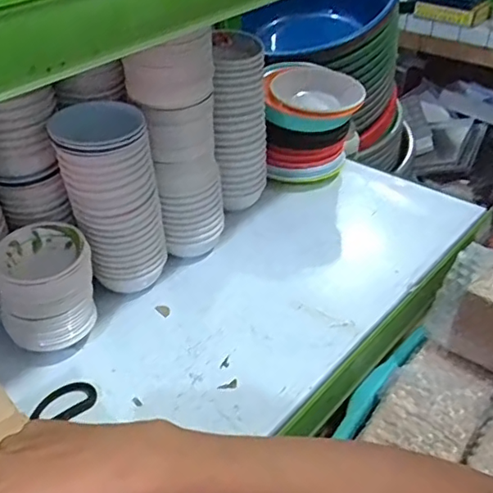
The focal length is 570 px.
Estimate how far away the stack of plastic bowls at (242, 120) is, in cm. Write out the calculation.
Edge pixels: (237, 31), (242, 210)
Physical span ~ 22.7 cm
Span in pixels = sqrt((242 - 237)**2 + (210 - 31)**2) = 179 px
Distance = focal length * physical span / span in pixels = 570 * 22.7 / 179 = 72.3 cm
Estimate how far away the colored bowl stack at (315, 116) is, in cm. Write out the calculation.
Edge pixels: (312, 63), (312, 183)
Physical span ~ 17.1 cm
Span in pixels = 183 - 63 = 120 px
Distance = focal length * physical span / span in pixels = 570 * 17.1 / 120 = 81.2 cm
